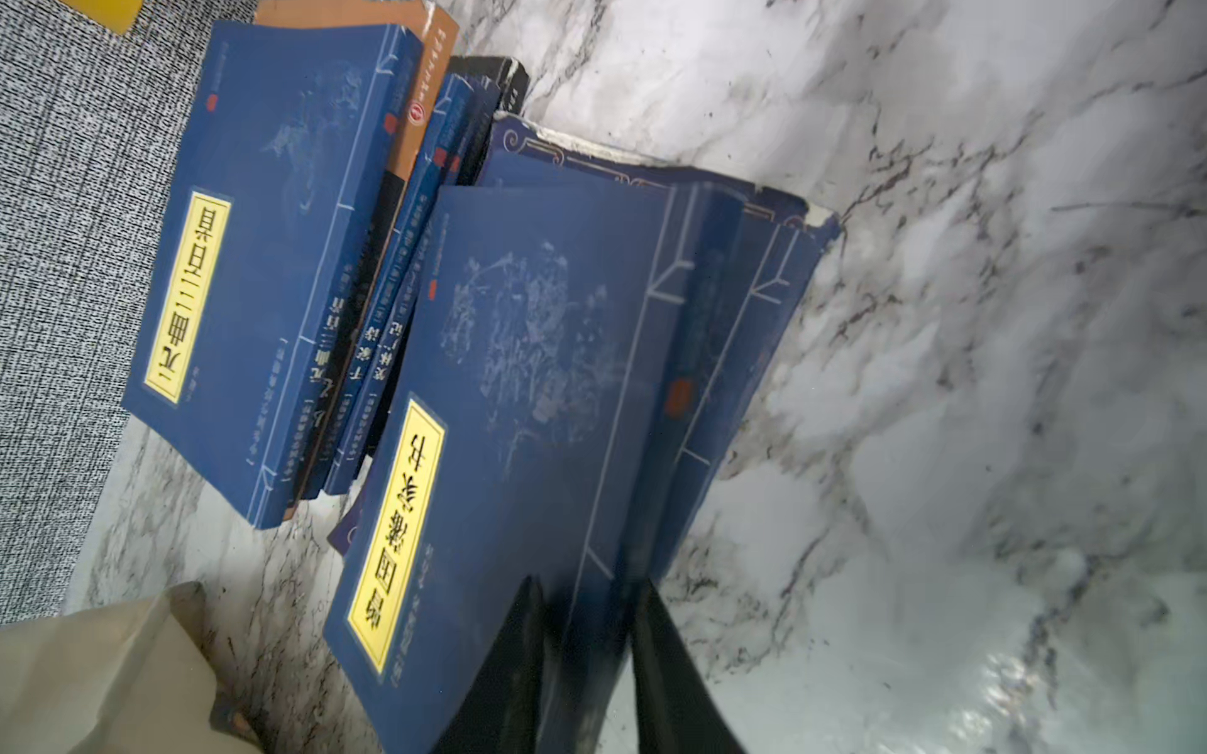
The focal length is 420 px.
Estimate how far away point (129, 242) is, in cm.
42.4
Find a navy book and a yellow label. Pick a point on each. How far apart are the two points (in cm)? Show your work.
Navy book: at (446, 124), depth: about 17.7 cm
Yellow label: at (207, 215), depth: about 20.3 cm
Offset in the image plane: about 12.7 cm
Depth offset = 20.3 - 17.7 = 2.6 cm
Distance = sqrt(offset in the image plane^2 + depth offset^2) = sqrt(12.7^2 + 2.6^2) = 13.0 cm
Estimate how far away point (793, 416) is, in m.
0.141
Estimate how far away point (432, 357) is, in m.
0.144
